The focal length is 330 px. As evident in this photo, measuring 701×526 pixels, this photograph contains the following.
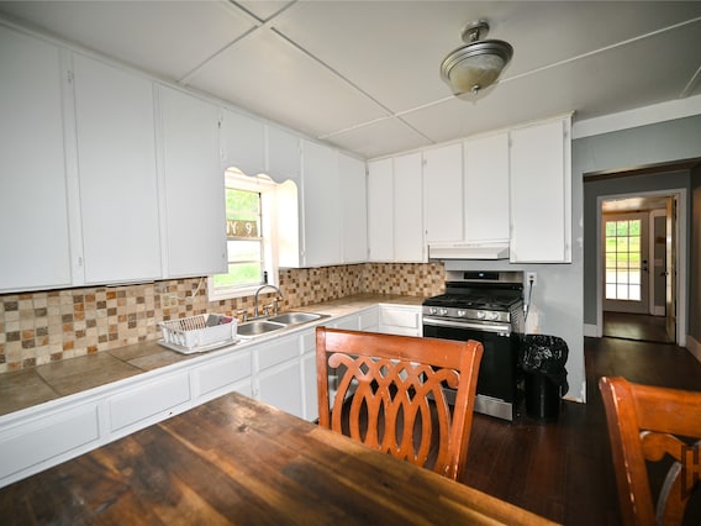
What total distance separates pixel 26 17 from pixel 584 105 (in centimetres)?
329

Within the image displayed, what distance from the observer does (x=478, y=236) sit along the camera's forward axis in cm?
300

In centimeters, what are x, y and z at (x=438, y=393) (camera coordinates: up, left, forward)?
(-40, -28, 100)

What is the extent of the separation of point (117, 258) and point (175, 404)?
0.83 metres

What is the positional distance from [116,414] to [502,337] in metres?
2.48

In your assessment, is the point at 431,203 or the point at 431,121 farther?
the point at 431,203

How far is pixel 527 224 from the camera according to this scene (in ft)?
9.03

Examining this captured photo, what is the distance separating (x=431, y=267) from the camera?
141 inches

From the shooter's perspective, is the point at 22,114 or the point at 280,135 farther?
the point at 280,135

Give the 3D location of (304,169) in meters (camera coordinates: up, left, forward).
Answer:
(0.83, 0.40, 2.89)

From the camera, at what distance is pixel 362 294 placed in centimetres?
397

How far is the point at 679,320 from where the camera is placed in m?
4.15

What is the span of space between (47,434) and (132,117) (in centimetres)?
154

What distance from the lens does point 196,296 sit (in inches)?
92.9

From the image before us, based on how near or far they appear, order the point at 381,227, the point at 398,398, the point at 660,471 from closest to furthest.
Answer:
the point at 398,398 < the point at 660,471 < the point at 381,227

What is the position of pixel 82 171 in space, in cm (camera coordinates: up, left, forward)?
(46, 132, 165)

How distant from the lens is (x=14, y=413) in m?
1.22

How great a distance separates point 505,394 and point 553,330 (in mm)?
799

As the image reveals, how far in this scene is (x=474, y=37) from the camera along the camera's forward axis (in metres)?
1.55

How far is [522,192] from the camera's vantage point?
9.03ft

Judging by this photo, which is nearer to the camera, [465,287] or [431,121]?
[431,121]

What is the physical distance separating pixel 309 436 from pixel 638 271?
8.02 meters

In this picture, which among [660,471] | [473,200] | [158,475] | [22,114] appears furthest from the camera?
[473,200]
